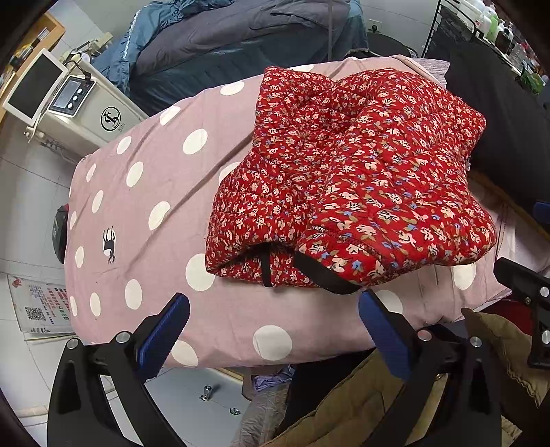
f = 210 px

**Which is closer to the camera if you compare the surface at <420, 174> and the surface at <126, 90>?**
surface at <420, 174>

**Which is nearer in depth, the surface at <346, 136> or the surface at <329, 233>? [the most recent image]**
surface at <329, 233>

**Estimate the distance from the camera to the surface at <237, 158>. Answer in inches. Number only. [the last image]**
16

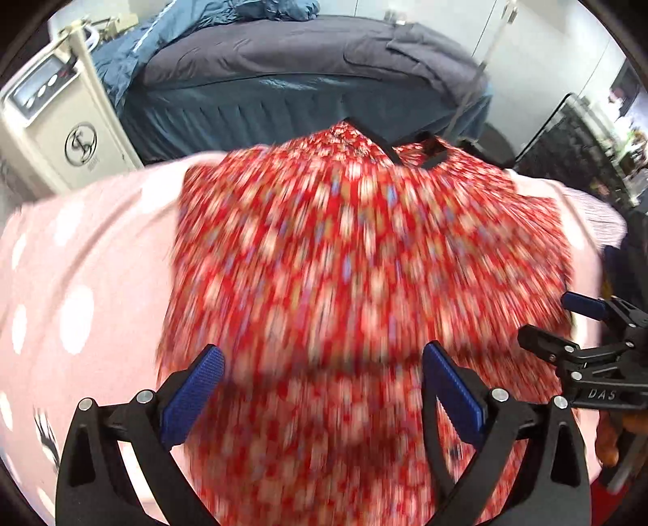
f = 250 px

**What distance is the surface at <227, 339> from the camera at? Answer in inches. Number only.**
5

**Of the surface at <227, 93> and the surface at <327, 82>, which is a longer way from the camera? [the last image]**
surface at <227, 93>

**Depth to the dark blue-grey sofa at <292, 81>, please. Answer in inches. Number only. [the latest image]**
21

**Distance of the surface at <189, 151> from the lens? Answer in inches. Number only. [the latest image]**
37

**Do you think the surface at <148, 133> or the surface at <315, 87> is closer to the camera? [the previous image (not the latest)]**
surface at <315, 87>

